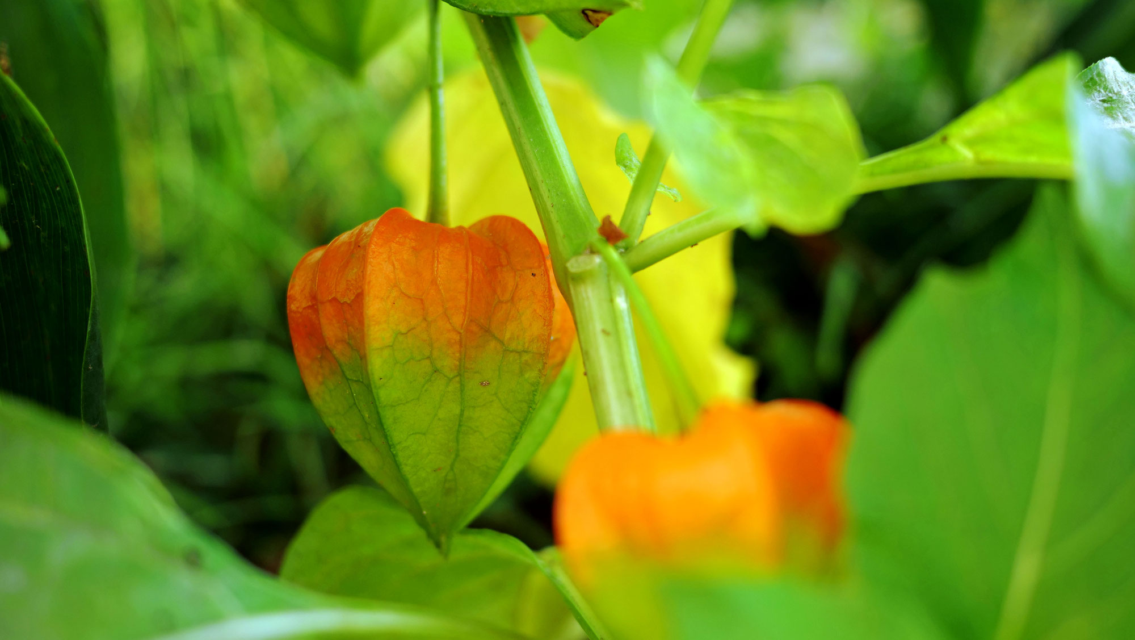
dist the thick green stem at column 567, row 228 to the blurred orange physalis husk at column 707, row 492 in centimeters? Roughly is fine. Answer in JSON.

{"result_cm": 6}

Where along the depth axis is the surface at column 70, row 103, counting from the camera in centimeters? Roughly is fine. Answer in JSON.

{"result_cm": 26}

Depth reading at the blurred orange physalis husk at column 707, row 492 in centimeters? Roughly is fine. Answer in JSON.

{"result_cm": 13}

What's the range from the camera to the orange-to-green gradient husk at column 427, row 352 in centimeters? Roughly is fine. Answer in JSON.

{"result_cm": 18}

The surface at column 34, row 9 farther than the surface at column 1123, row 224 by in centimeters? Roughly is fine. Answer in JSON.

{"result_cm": 13}

